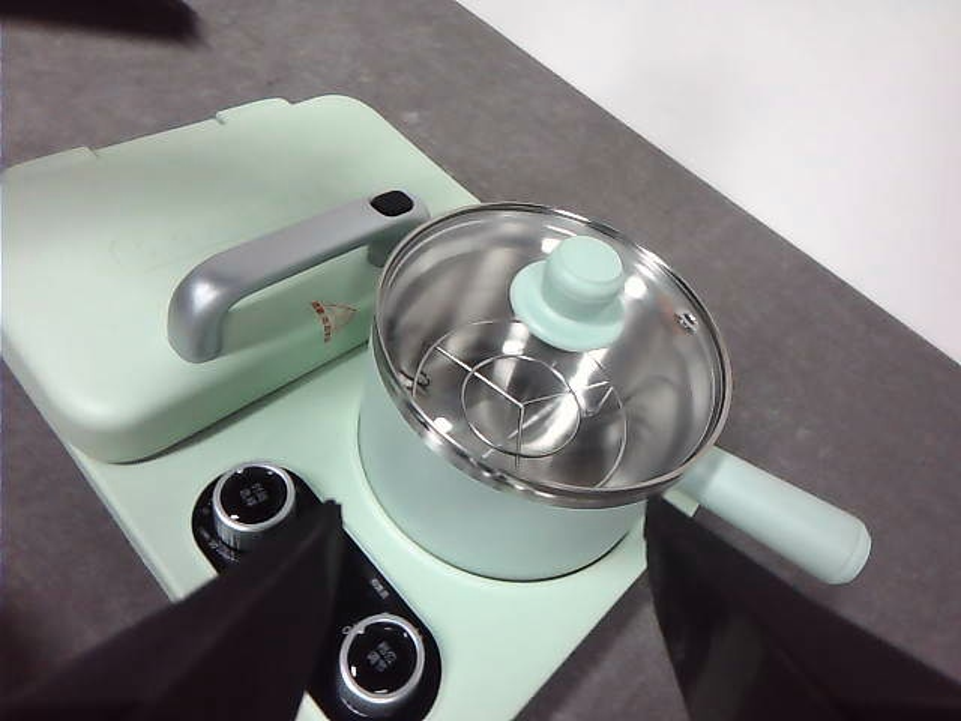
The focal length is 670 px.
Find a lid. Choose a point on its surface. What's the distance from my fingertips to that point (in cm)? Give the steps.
Where the fingertips would meet: at (497, 520), depth ~ 12.3 cm
Lid: at (545, 394), depth ~ 34.5 cm
Forward = object depth - fingertip depth = 34.5 - 12.3 = 22.2 cm
Right of the fingertips ~ 2.6 cm
Down from the fingertips ~ -1.1 cm
Total distance = sqrt(forward**2 + right**2 + down**2) = sqrt(22.2**2 + 2.6**2 + (-1.1)**2) = 22.4 cm
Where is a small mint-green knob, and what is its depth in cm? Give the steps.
Position in the image: (565, 296)
Opposite edges: (567, 238), (567, 349)
Span in pixels = 349 - 238 = 111 px
Actual span ~ 4.3 cm
Depth = focal length * actual span / span in pixels = 670 * 4.3 / 111 = 26.0 cm
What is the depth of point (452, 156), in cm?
59.6
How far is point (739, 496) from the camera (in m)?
0.294
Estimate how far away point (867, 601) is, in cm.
41.3
